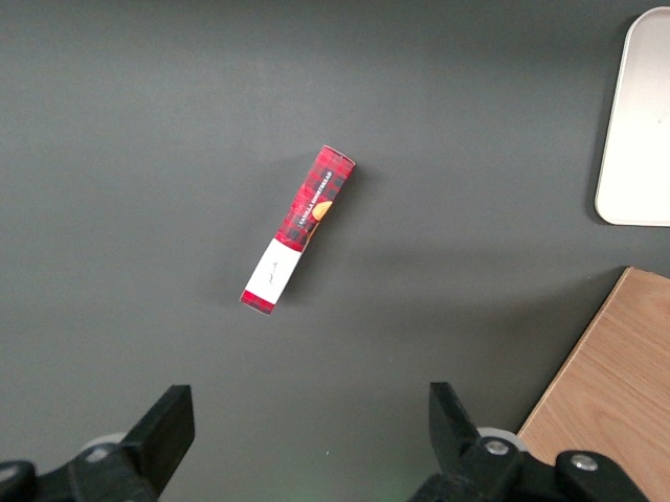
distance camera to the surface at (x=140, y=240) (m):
0.555
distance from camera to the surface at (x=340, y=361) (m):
0.604
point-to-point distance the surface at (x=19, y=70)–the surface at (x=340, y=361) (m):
0.564
